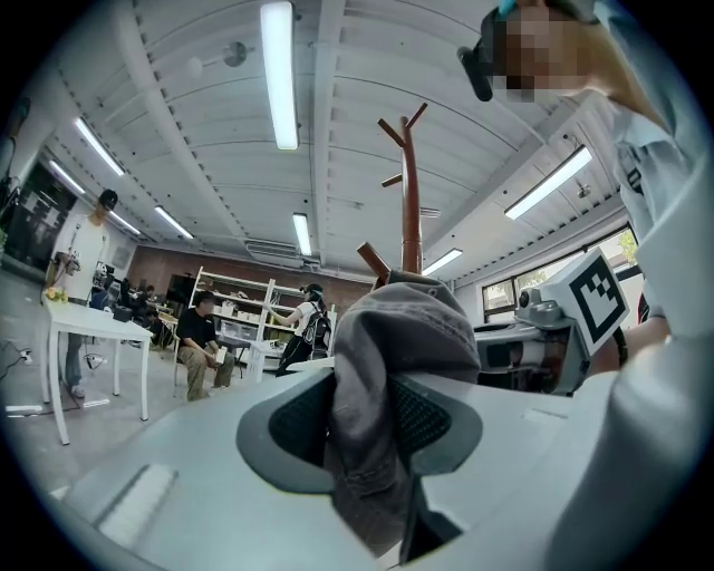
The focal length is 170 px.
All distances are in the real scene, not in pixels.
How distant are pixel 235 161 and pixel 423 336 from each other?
2.773m

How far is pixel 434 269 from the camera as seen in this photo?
328.9cm

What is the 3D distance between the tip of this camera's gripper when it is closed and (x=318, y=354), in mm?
1619

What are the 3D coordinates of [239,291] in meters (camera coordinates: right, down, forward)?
(-2.733, 0.164, 3.447)

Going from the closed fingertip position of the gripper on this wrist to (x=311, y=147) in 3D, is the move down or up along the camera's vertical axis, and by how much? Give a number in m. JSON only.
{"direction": "up", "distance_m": 1.561}

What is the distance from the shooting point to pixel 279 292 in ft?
12.974

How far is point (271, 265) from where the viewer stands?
4.167 m

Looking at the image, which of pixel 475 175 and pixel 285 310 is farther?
pixel 285 310

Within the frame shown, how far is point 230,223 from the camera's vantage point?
2816 millimetres

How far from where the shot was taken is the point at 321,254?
3682mm

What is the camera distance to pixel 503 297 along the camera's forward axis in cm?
318.8

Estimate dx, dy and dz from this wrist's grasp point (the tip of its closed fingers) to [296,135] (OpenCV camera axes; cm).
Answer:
(-51.7, -130.3, 97.8)

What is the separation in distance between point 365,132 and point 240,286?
4147 millimetres

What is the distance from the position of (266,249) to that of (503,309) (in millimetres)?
5679

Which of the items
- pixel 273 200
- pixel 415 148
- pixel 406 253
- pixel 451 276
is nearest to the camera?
pixel 406 253

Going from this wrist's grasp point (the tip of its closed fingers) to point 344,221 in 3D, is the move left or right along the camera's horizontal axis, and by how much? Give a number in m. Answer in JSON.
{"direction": "left", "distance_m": 0.228}

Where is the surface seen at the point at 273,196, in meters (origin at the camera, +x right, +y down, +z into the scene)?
(-1.293, -1.368, 2.291)

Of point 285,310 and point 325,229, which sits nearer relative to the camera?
point 325,229

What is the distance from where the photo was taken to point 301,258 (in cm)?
386.8

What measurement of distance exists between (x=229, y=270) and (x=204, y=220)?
4.954 ft

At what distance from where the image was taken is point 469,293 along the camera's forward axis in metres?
3.963

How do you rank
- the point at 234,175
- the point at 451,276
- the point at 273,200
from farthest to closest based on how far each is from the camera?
the point at 451,276 > the point at 273,200 > the point at 234,175

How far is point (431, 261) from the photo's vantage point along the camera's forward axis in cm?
362.4

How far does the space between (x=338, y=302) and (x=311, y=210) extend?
242.1cm

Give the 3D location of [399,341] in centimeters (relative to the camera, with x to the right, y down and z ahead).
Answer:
(2.6, 3.4, 9.6)

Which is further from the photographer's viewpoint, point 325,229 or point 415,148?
point 325,229

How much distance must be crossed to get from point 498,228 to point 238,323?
5.225 meters
